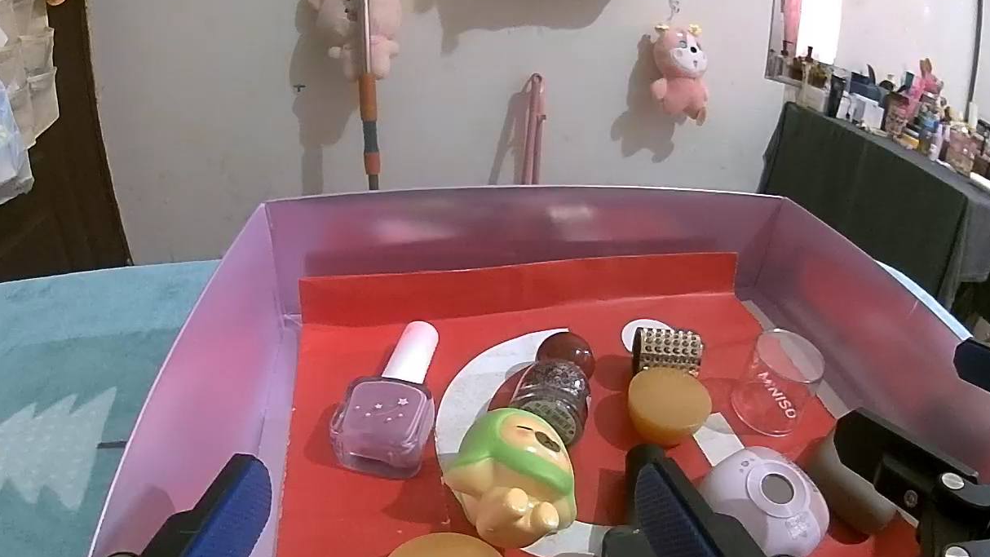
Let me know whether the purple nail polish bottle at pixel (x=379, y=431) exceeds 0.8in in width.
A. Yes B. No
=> A. Yes
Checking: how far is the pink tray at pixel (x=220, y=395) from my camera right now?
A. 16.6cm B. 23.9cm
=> A. 16.6cm
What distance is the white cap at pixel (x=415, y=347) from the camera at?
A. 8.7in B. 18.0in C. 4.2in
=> A. 8.7in
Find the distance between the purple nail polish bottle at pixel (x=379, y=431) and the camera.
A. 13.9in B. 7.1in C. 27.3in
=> B. 7.1in
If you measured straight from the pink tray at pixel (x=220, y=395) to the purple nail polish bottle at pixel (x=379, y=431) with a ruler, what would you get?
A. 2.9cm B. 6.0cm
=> B. 6.0cm
